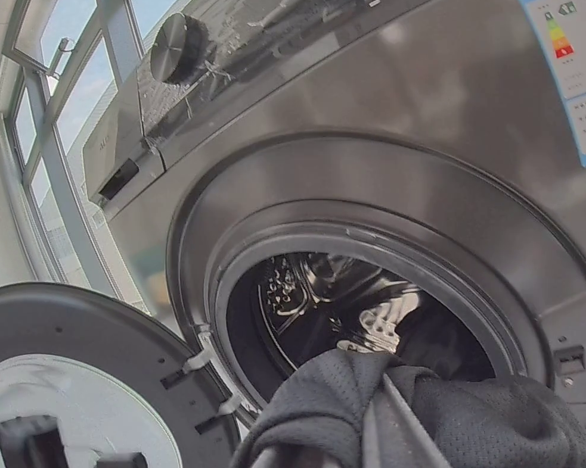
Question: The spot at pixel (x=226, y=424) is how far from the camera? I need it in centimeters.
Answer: About 38.2 cm.

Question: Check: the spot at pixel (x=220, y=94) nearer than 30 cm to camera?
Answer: Yes.

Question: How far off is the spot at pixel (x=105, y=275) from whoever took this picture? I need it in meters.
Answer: About 2.343 m.

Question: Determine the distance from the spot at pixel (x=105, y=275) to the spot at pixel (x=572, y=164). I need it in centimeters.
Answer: About 280.0 cm.

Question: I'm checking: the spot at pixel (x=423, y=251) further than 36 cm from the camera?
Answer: No.

